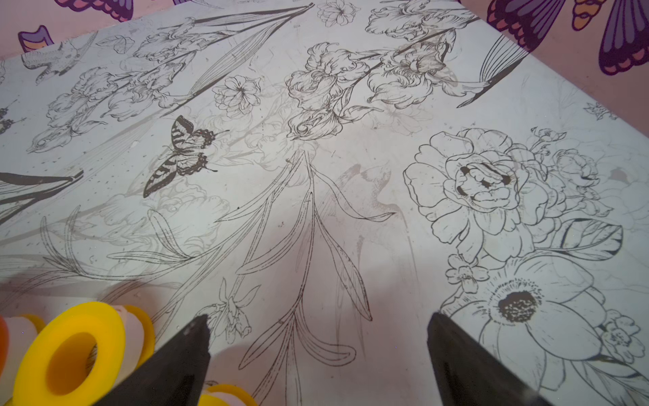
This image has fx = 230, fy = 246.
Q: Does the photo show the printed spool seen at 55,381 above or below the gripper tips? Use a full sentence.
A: The printed spool seen at 55,381 appears below the gripper tips in the photo.
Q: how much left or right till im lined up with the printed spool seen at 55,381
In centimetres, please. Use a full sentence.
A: The arm's lateral step to align the jaws with the printed spool seen at 55,381 is 14.7 cm to the left.
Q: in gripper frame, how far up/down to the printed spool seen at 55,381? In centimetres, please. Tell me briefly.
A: Move 5.3 cm down.
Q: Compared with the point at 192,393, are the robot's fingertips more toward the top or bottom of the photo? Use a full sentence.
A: The robot's fingertips are closer to the top edge than the point at 192,393.
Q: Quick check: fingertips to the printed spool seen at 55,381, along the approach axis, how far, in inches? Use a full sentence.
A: Along the gripper's pointing direction, the printed spool seen at 55,381 lies ahead of the fingertips by 0.3 in.
